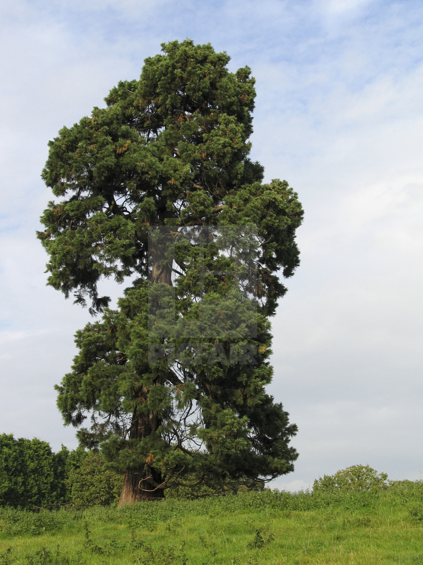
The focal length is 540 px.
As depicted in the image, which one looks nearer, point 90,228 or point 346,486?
point 90,228

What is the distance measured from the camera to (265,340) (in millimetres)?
16020

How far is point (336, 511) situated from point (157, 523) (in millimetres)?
3772

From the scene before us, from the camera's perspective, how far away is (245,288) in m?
16.7

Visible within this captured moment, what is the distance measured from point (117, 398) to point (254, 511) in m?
5.45

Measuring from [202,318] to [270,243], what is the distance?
4.00 m

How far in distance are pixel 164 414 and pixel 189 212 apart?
20.5ft

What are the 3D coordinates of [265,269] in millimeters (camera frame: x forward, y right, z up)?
(17776, 1790, 446)

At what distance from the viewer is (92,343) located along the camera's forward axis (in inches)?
668

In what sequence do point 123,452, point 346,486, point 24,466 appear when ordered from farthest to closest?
1. point 24,466
2. point 346,486
3. point 123,452

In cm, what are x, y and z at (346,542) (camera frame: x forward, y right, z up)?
(865, 213, -411)

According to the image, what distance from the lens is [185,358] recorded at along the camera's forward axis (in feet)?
48.8

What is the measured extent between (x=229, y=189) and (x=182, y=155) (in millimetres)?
2005

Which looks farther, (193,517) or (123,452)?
(123,452)

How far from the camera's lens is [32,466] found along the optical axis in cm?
3190

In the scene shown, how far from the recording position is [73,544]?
1026 cm

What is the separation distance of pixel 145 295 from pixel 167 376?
8.35ft

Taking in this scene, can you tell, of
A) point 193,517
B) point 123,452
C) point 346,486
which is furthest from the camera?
point 346,486

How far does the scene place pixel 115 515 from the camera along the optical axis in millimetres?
13109

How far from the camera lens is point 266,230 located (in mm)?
16864

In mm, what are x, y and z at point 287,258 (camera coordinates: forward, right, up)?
(18611, 2630, 845)

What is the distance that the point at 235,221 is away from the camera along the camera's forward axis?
1656 cm

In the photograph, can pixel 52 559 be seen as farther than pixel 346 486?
No
